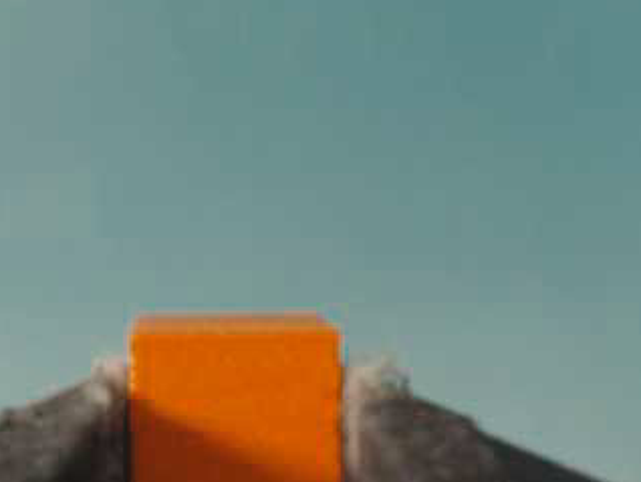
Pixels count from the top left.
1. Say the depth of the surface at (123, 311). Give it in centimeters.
That's 34.6 cm.
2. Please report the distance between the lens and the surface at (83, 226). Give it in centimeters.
The surface at (83, 226) sits about 34.5 cm away.
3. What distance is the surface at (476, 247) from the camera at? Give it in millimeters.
347 mm.
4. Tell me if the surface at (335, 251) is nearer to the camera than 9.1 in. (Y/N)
N.
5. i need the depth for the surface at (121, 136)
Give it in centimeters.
I'd say 34.5 cm.
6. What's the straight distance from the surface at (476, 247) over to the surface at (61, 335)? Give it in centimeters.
approx 11.2 cm
